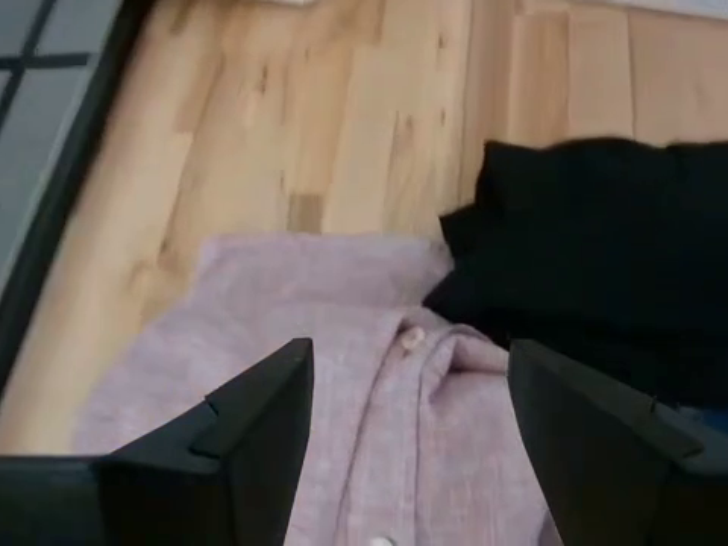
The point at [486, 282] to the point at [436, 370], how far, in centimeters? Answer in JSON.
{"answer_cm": 6.2}
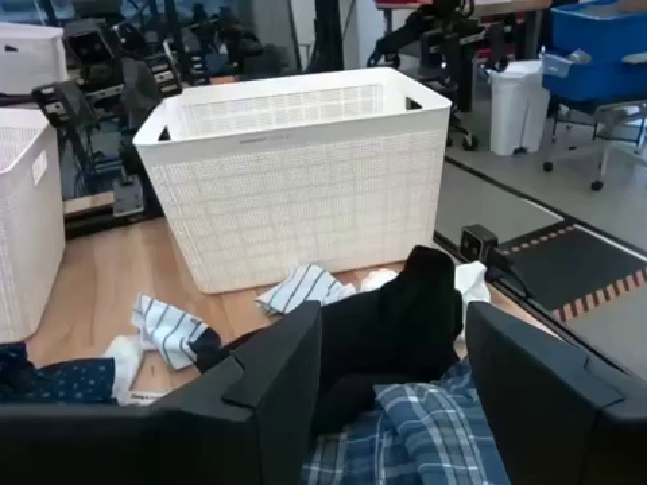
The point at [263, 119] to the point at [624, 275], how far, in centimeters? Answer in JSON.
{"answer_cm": 177.7}
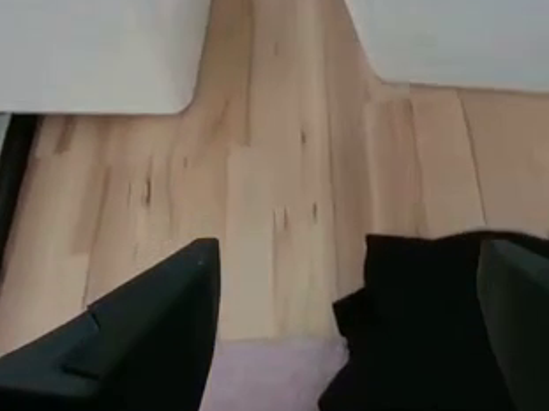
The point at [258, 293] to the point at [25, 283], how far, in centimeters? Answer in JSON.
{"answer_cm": 23.1}
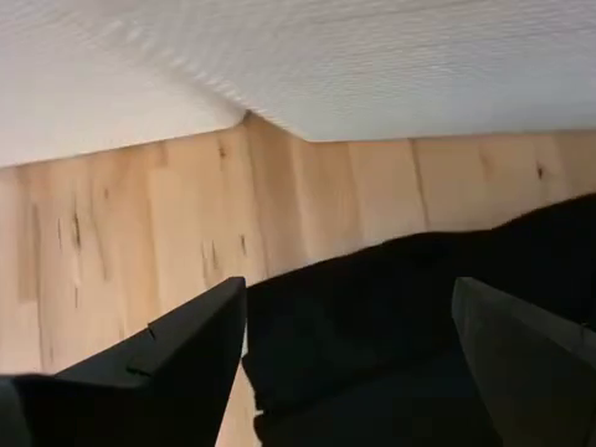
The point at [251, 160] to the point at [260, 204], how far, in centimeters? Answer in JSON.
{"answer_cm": 3.7}
